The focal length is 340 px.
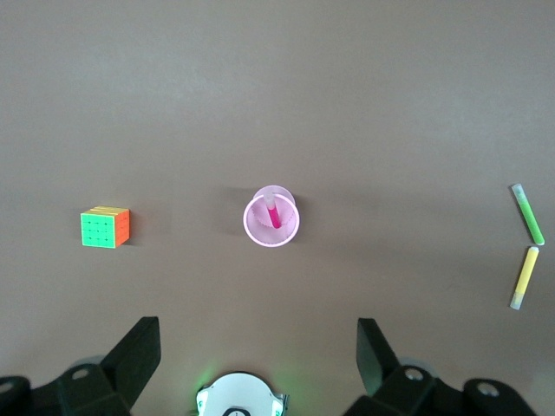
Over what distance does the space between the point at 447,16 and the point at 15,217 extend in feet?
2.843

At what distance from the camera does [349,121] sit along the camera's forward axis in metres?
0.598

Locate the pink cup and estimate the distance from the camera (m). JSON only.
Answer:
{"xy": [270, 217], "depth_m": 0.581}

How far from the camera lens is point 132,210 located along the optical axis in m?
0.642

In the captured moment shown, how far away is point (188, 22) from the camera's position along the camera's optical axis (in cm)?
56.5

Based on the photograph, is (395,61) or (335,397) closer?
(395,61)

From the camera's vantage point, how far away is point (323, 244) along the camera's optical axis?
652 mm

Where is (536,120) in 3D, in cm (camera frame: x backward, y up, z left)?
(-59.3, 16.2, -45.7)

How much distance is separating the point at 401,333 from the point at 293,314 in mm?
230

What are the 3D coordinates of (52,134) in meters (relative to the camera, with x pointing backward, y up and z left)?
(-0.610, 0.141, 0.417)

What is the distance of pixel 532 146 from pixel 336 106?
0.365 meters

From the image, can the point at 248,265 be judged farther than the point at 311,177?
Yes

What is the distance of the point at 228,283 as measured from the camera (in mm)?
674

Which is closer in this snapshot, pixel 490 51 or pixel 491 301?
pixel 490 51

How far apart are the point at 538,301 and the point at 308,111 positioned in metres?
0.598

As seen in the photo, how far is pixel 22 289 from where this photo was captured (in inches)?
26.85

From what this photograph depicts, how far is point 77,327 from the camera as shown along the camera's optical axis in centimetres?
70.2

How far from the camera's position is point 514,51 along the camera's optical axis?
0.567 meters
